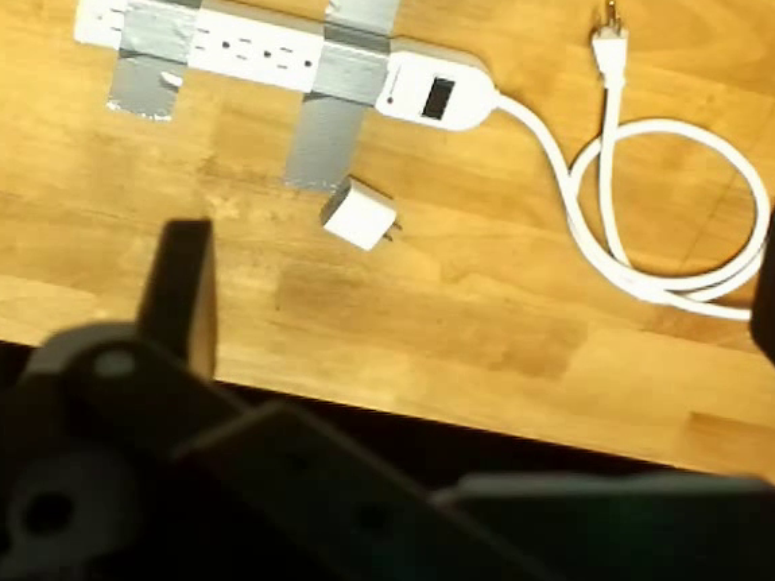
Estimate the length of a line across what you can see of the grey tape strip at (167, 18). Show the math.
Real size ≈ 4.8 cm
Edges: (126, 11), (196, 24)
Size in the image = sqrt((196 - 126)^2 + (24 - 11)^2) = 71 px
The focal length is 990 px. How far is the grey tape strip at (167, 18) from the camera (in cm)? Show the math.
Distance = focal length * real size / size in the image = 990 * 4.8 / 71 = 66.9 cm
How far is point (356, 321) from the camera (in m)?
0.833
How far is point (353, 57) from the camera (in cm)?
69.0
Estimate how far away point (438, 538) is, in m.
0.078
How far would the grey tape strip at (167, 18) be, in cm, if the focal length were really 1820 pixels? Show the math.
Distance = focal length * real size / size in the image = 1820 * 4.8 / 71 = 123.0 cm
